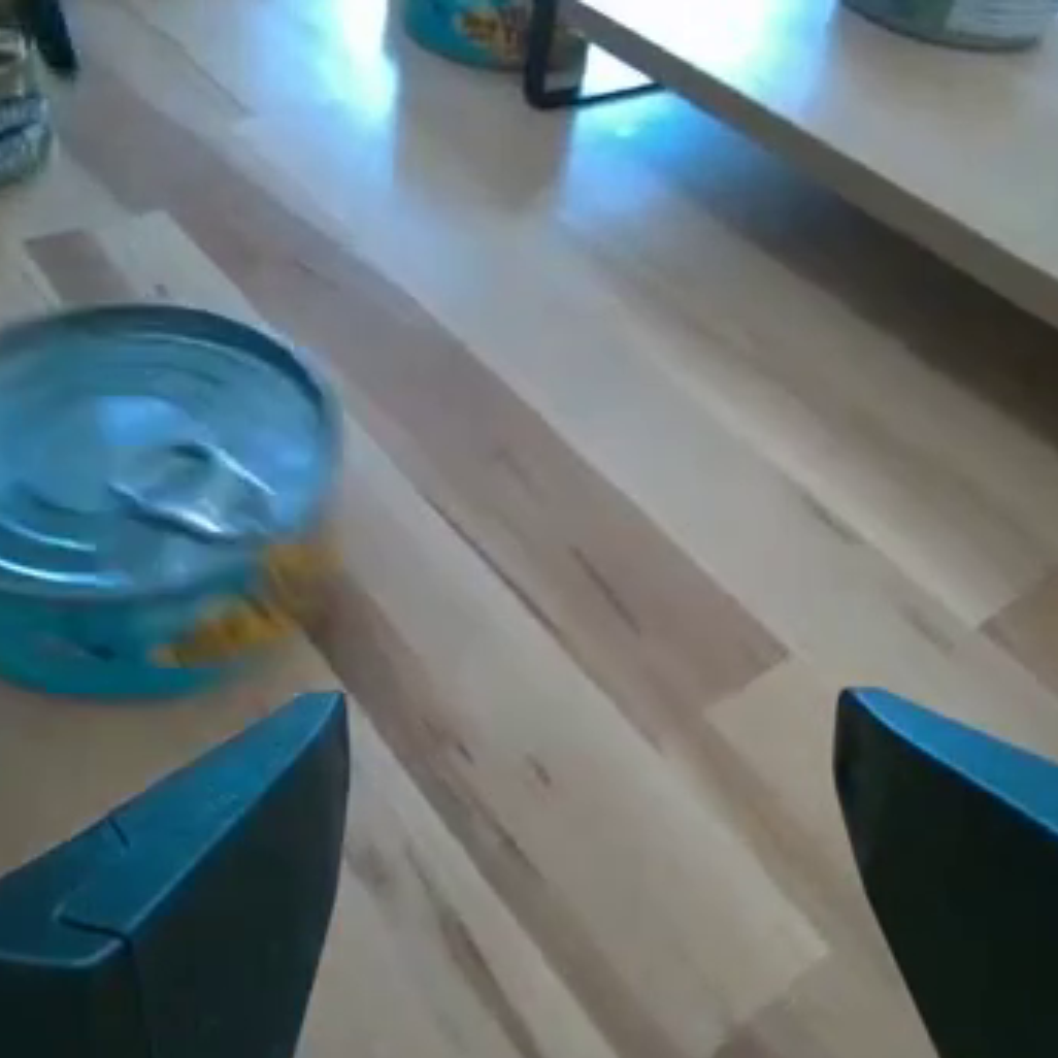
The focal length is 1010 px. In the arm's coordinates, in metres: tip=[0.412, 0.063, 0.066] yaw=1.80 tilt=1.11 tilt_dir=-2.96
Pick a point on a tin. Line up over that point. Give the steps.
Tin: at (112, 499)
Going straight down, the gripper lands at: (534, 986)
Error right in the image ≈ -0.080 m
Error up in the image ≈ 0.071 m
Image right, in the arm's axes = (cos(yaw), sin(yaw)) = (cos(1.80), sin(1.80)) = (-0.227, 0.974)
Image up, in the arm's axes = (-sin(yaw), cos(yaw)) = (-0.974, -0.227)
Move = error right × image right + error up × image up = -0.080 × (-0.227, 0.974) + 0.071 × (-0.974, -0.227) = (-0.051, -0.094) m
Target = tip + move = (0.412, 0.063) + (-0.051, -0.094) = (0.361, -0.031) m
Distance to move = √((-0.051)² + (-0.094)²) = 0.107 m
Lined up before the move (within 0.02 m)? 0.107 ≥ 0.02, so no
